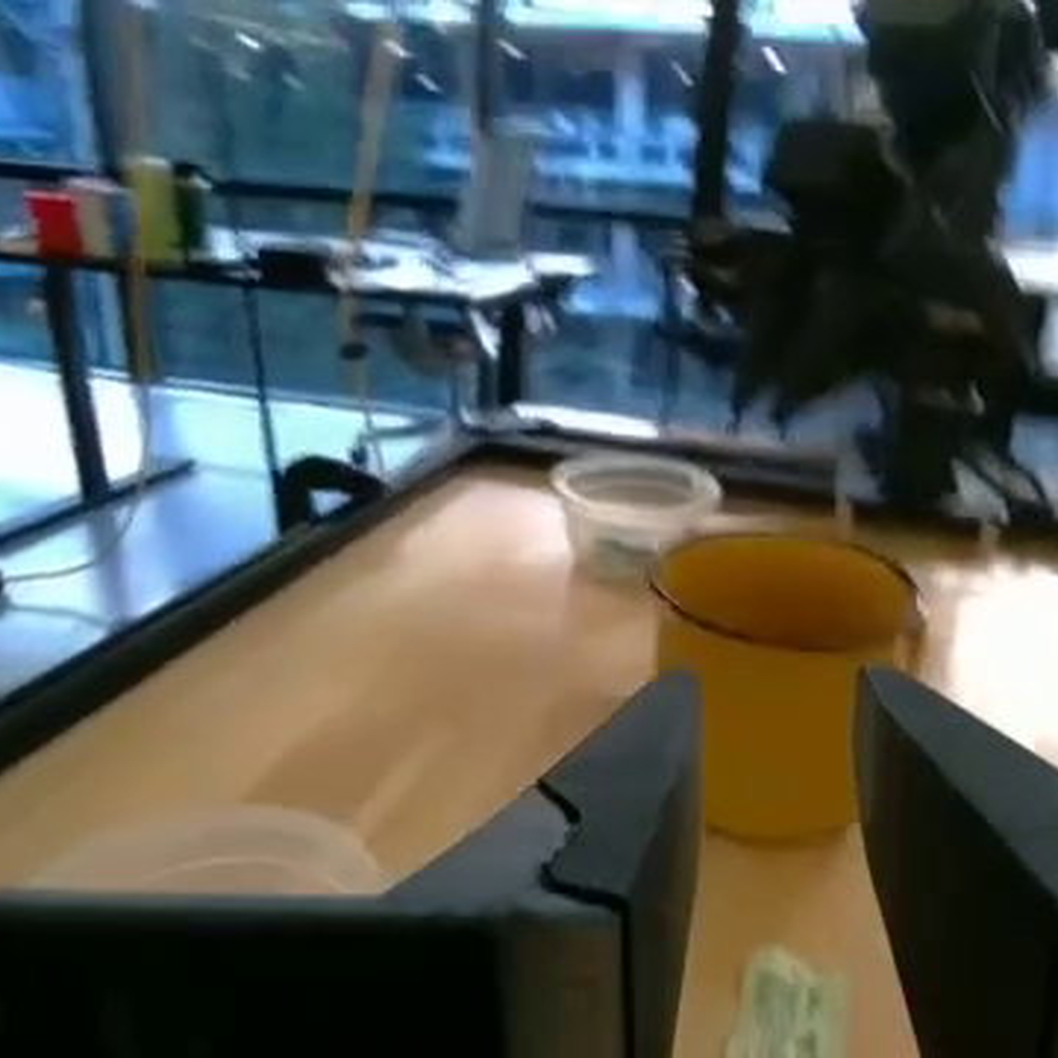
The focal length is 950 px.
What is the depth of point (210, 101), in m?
3.310
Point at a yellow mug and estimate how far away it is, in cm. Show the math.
Location: (792, 606)
Edges: (784, 536), (784, 839)
Apparent size = 839 - 536 = 303 px
True size ≈ 13.3 cm
Depth = focal length * true size / apparent size = 950 * 13.3 / 303 = 41.7 cm
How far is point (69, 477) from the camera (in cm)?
296.2
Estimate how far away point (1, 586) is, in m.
2.302
